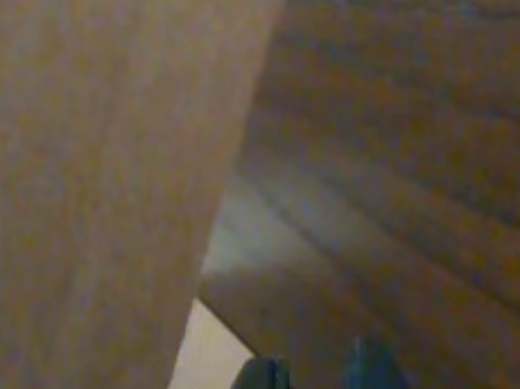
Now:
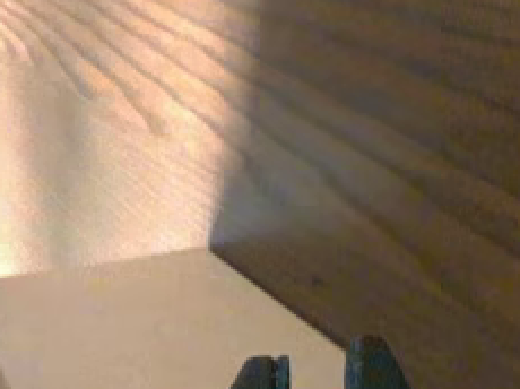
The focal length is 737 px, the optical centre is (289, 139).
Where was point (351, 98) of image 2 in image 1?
[287, 104]
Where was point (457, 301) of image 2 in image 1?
[391, 326]
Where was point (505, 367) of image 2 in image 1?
out of view
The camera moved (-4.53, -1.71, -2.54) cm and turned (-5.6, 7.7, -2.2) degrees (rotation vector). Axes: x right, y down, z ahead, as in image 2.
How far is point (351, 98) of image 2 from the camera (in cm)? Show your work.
In image 1: (287, 104)
Lens distortion: small
With the camera's turn undone = (287, 104) rotated by (5.6, -7.7, 2.2) degrees = (190, 28)
Shift in x = 190 − 351 = -161 px
Pixels from centre = 190 − 289 = -99 px
Depth = (focal length × move right − pixels from centre × move ahead) ÷ shift = (737 × (-4.53) − (-99) × (-2.54)) ÷ (-161) = (-3338.61 − 251.46) ÷ (-161) = -3590.07 ÷ (-161) = 22.3 cm
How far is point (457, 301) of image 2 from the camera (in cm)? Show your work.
In image 1: (391, 326)
Lens distortion: small
With the camera's turn undone = (391, 326) rotated by (5.6, -7.7, 2.2) degrees = (285, 251)
Shift in x = 285 − 457 = -172 px
Pixels from centre = 285 − 289 = -4 px
Depth = (focal length × move right − pixels from centre × move ahead) ÷ shift = (737 × (-4.53) − (-4) × (-2.54)) ÷ (-172) = (-3338.61 − 10.16) ÷ (-172) = -3348.77 ÷ (-172) = 19.5 cm
